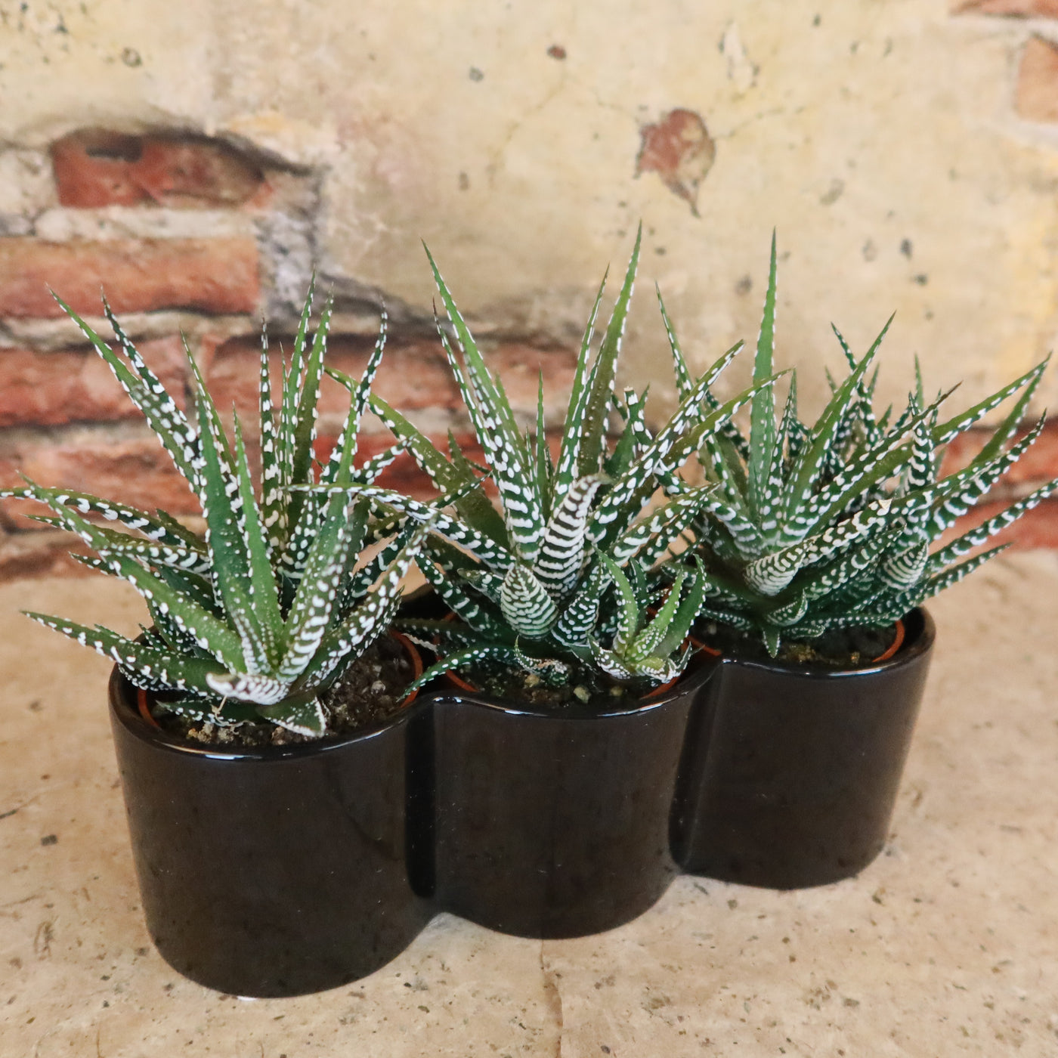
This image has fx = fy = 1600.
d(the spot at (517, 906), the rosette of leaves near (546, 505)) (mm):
104
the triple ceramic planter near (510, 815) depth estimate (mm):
398
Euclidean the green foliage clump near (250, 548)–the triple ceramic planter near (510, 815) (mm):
100
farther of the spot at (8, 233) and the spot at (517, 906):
spot at (8, 233)
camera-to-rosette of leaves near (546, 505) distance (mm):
395
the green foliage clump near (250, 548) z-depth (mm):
349
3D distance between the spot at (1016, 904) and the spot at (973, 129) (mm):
300
